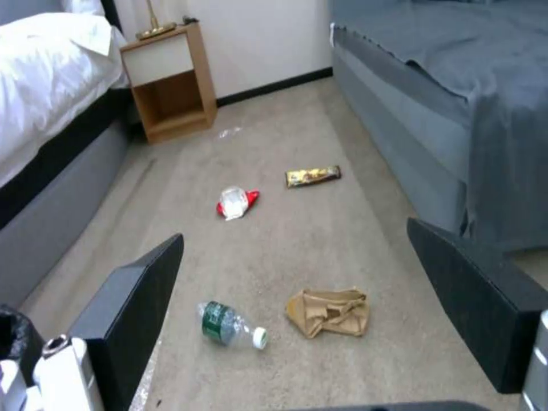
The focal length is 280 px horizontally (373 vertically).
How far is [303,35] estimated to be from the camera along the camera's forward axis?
1.84m

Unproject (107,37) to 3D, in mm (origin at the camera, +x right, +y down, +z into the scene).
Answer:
(-771, -571, 1294)

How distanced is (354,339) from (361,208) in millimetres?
374

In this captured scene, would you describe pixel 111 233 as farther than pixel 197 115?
No

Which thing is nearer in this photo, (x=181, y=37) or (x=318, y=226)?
(x=318, y=226)

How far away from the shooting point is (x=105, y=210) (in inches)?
49.27

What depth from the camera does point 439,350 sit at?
527 mm

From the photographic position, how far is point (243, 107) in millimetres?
1863

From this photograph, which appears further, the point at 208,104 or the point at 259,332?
the point at 208,104

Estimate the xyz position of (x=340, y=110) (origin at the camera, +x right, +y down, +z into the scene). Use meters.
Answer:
(0.347, -0.359, 1.469)

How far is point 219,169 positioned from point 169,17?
0.99m

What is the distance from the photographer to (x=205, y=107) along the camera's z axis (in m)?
1.70

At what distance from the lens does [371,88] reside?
0.97m

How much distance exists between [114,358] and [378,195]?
3.012 ft

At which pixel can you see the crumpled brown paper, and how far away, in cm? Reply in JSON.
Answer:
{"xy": [328, 310], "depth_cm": 59.9}

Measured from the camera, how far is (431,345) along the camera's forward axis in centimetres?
53.9

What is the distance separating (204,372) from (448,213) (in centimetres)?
59.2

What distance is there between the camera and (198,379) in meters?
0.59
